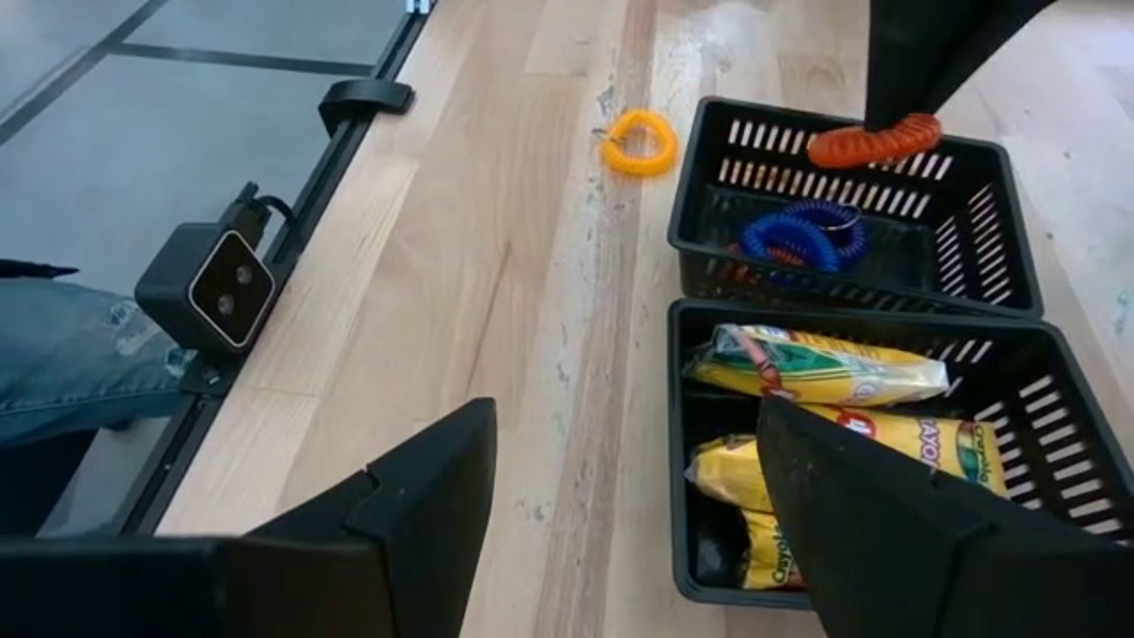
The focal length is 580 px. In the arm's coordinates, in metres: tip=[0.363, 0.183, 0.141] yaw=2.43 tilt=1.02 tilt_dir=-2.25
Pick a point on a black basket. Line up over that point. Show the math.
Black basket: at (1021, 390)
Where the gripper would land: (611, 595)
Error right in the picture ≈ 0.170 m
Error up in the picture ≈ 0.070 m
Picture right, in the arm's axes = (cos(yaw), sin(yaw)) = (cos(2.43), sin(2.43)) = (-0.757, 0.653)
Picture up, in the arm's axes = (-sin(yaw), cos(yaw)) = (-0.653, -0.757)
Move = error right · picture right + error up · picture up = 0.170 · (-0.757, 0.653) + 0.070 · (-0.653, -0.757) = (-0.174, 0.058) m
Target = tip + move = (0.363, 0.183) + (-0.174, 0.058) = (0.189, 0.241) m
Distance to move = √((-0.174)² + 0.058²) = 0.183 m
Already lined up (within 0.02 m)? 0.183 ≥ 0.02, so no
